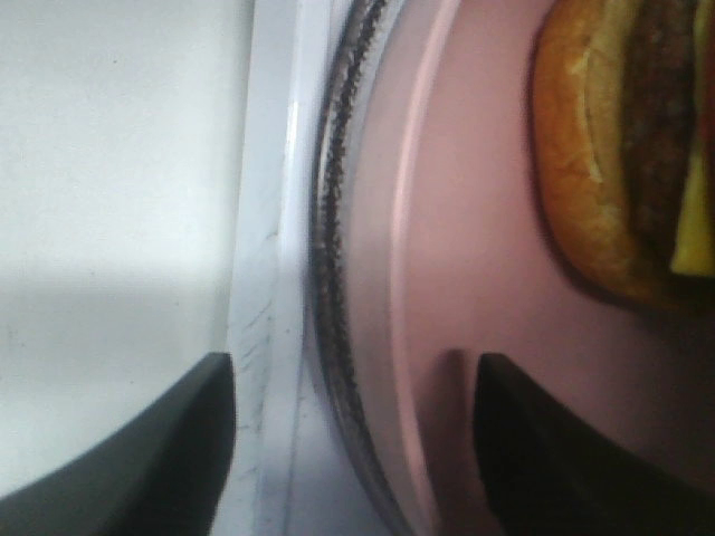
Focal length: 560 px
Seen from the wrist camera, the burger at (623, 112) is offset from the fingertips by 67 millimetres right.
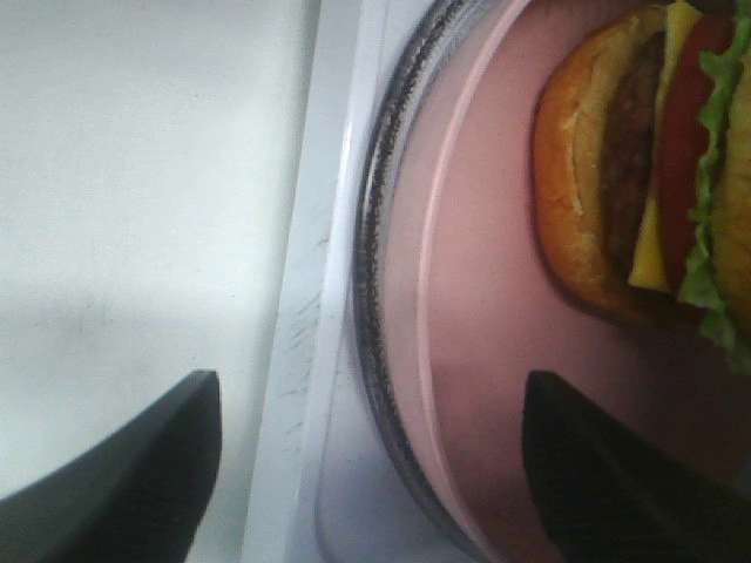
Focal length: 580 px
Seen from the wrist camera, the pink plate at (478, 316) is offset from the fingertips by 34 millimetres right.
